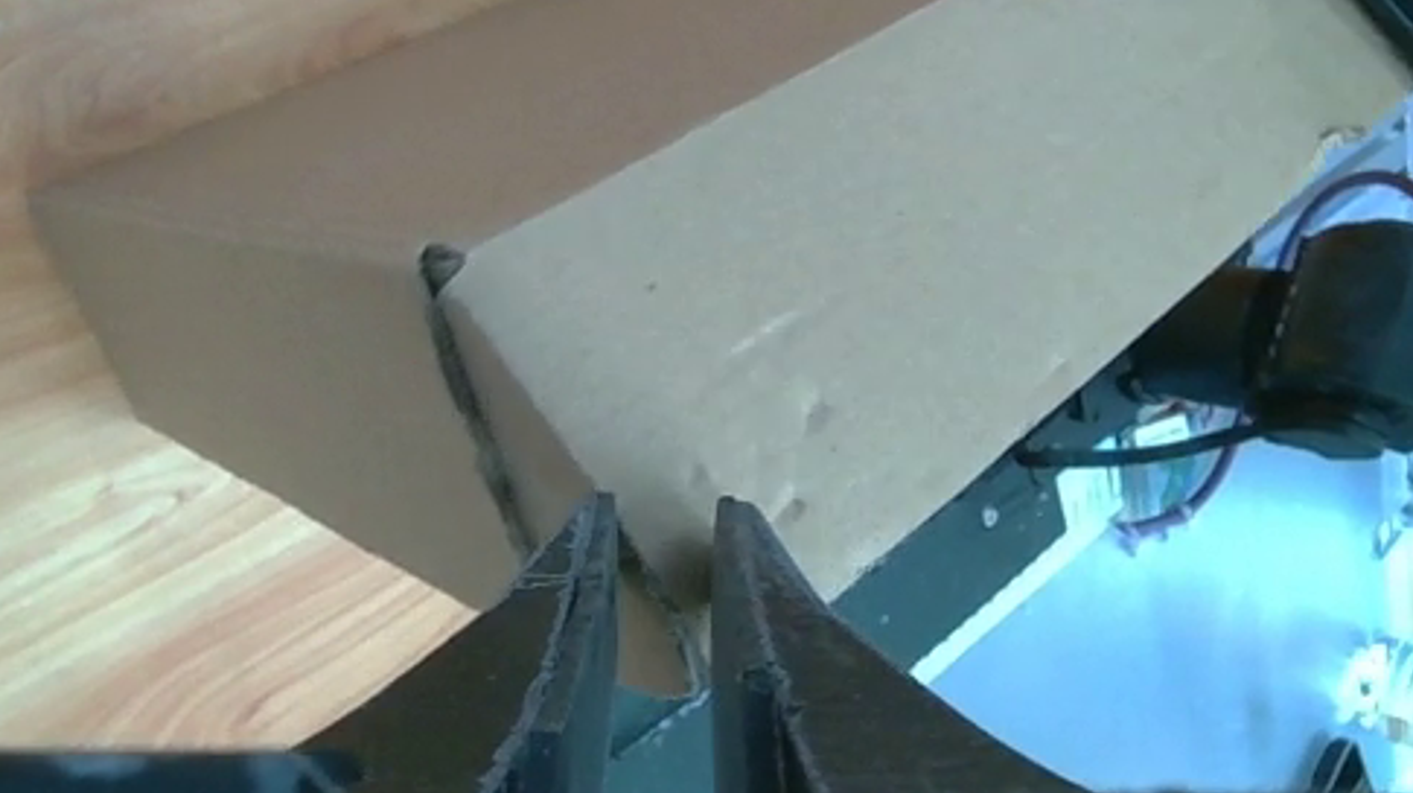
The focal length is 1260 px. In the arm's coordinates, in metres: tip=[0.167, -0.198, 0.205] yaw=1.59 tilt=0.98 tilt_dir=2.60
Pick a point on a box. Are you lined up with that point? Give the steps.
Box: at (715, 234)
Spot straight below the gripper: (148, 362)
Error right in the image ≈ 0.019 m
Error up in the image ≈ 0.033 m
Image right, in the arm's axes = (cos(yaw), sin(yaw)) = (cos(1.59), sin(1.59)) = (-0.019, 1.000)
Image up, in the arm's axes = (-sin(yaw), cos(yaw)) = (-1.000, -0.019)
Move = error right * image right + error up * image up = 0.019 * (-0.019, 1.000) + 0.033 * (-1.000, -0.019) = (-0.033, 0.018) m
New position = tip + move = (0.167, -0.198) + (-0.033, 0.018) = (0.134, -0.180) m
Length of the move = sqrt((-0.033)^2 + 0.018^2) = 0.038 m
Lined up (within 0.02 m)? 0.038 >= 0.02, so no
